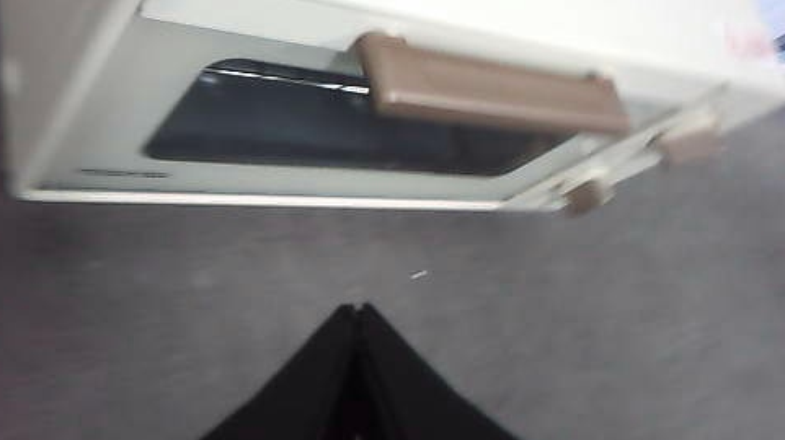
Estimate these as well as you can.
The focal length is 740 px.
Q1. How far must the end effector move forward until its tips are level with the handle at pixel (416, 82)? Answer in a sentence.
A1. Depth-wise, along the approach, the handle lies in front of the fingers by 144 mm.

Q2. Left or right of the claw is the handle? Tell me briefly.
A2. The handle lies to the gripper's right.

